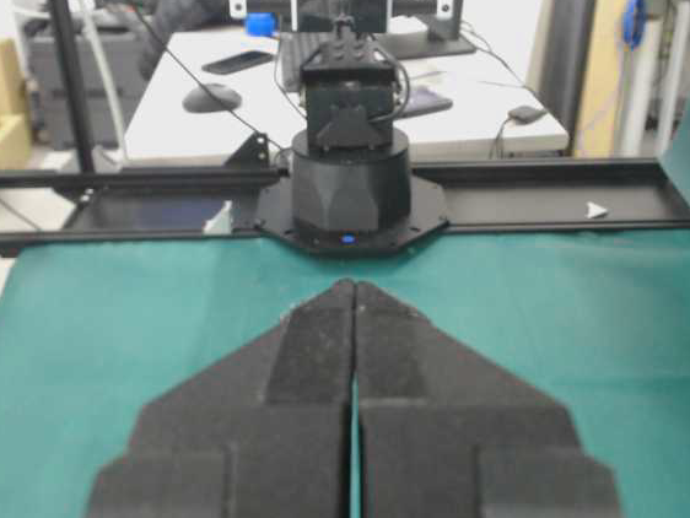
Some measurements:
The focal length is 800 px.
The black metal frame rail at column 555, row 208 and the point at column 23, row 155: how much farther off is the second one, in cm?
254.3
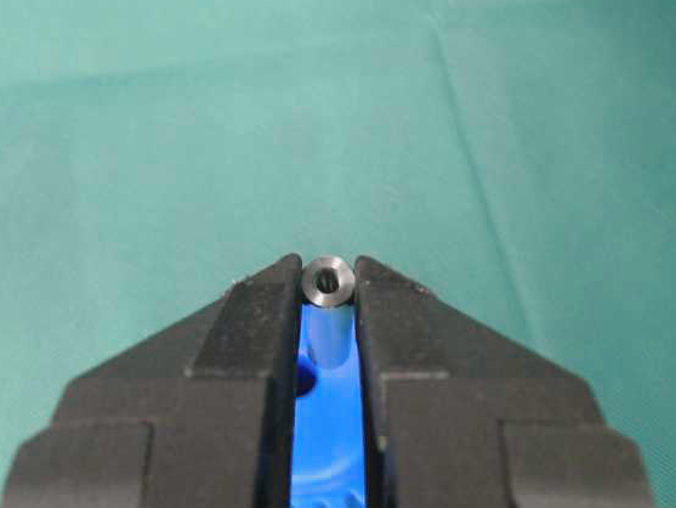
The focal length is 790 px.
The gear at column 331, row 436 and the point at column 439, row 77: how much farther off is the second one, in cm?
11.5
